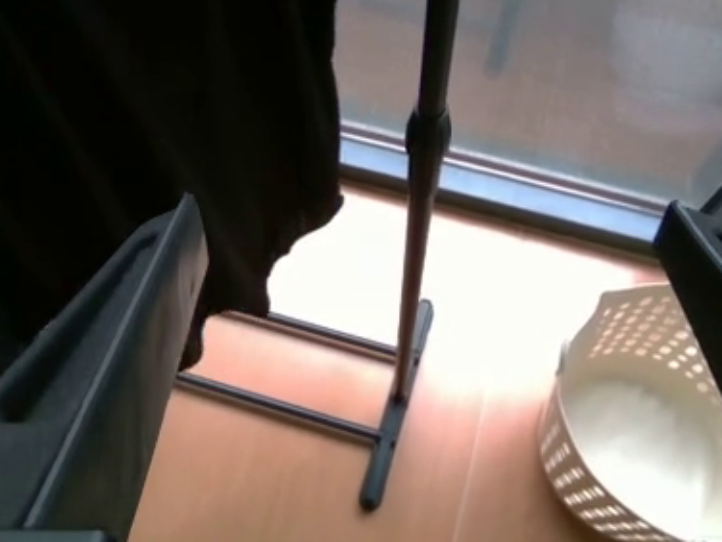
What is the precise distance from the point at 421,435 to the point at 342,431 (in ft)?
0.492

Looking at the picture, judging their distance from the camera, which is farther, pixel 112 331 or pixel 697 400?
pixel 697 400

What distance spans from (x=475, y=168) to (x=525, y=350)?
44.5cm

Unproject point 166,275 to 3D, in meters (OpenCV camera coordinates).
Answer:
(-0.052, 0.001, 0.168)

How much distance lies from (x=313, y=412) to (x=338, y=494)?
0.156 meters

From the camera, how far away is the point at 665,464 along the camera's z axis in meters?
1.147

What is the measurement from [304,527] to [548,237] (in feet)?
2.601

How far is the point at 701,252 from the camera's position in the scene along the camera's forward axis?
6.76 inches

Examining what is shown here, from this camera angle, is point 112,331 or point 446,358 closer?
point 112,331

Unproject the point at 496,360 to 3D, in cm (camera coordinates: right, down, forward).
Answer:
(27.7, 18.0, 125.3)

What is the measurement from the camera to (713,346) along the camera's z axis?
0.545 feet

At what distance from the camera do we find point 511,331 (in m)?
1.284

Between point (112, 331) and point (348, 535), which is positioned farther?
point (348, 535)

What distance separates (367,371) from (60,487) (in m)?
1.148

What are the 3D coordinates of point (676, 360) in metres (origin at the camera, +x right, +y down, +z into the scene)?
(0.602, 0.170, 1.154)

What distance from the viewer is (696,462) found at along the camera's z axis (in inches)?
44.84

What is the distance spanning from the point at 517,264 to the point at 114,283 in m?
1.262

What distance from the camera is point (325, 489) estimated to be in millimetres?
1137

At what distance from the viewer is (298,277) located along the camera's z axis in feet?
4.354

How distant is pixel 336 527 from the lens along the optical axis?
1.107 meters

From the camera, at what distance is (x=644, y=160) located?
1.270 m
